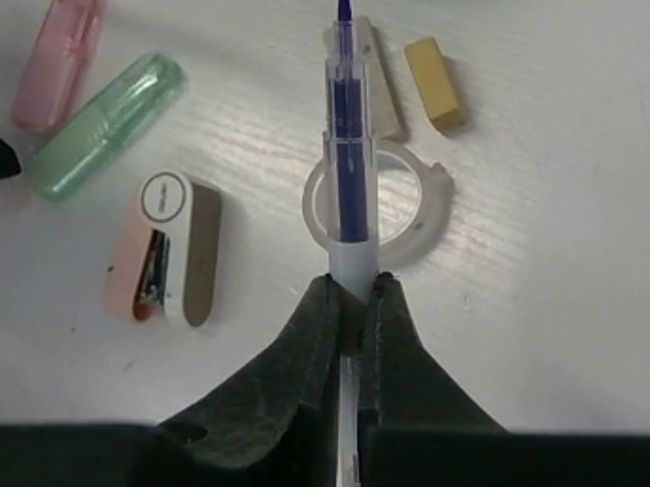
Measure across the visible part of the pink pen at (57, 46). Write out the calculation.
True span ≈ 2.8 cm
Opposite edges: (36, 38), (89, 59)
Span in the image = √((89 − 36)² + (59 − 38)²) = 57 px
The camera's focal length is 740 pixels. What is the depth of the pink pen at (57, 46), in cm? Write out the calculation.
Distance from the camera = focal length × true span ÷ span in the image = 740 × 2.8 ÷ 57 = 36.4 cm
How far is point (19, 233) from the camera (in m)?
0.346
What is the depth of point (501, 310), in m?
0.286
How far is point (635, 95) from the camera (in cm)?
28.6
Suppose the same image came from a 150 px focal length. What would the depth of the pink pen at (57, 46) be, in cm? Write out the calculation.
Distance from the camera = focal length × true span ÷ span in the image = 150 × 2.8 ÷ 57 = 7.4 cm
